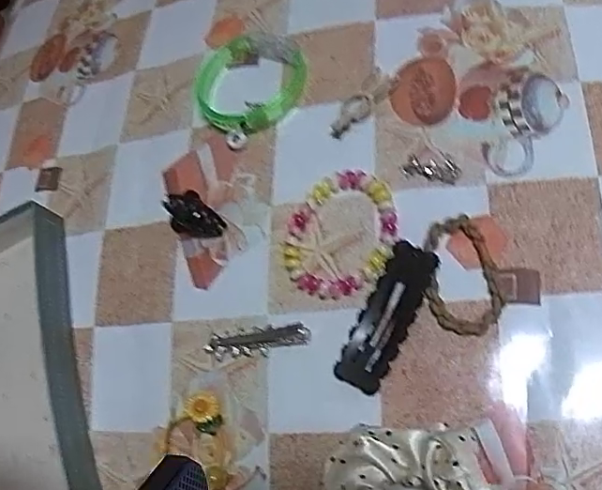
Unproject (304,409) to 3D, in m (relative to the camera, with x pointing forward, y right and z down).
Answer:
(0.306, 0.000, 0.089)

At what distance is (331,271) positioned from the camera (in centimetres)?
32.6

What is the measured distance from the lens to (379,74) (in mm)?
361

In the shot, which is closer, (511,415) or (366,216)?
(511,415)

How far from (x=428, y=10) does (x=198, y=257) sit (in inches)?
8.78

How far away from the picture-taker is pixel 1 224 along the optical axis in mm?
390

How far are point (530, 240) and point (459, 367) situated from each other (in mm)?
80

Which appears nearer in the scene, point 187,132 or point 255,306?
point 255,306

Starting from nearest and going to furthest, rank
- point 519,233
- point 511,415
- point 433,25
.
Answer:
point 511,415
point 519,233
point 433,25

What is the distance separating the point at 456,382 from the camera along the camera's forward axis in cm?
28.4

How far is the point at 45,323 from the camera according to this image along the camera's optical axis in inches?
13.56

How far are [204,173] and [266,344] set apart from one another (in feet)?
0.407

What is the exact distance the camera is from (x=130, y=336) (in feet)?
1.173

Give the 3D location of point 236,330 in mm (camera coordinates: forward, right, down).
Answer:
(334, -38, 49)

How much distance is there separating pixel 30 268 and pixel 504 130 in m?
0.342

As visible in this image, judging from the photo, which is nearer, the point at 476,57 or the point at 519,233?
the point at 519,233

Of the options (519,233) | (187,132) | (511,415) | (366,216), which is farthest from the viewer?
(187,132)

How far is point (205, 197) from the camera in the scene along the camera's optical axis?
372 mm

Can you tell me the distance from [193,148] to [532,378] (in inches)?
10.29

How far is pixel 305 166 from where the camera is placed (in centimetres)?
35.5

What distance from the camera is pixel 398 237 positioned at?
0.319 meters

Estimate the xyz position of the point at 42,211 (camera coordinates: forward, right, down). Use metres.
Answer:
(0.382, -0.186, -0.026)

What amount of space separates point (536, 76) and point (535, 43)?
1.07 inches
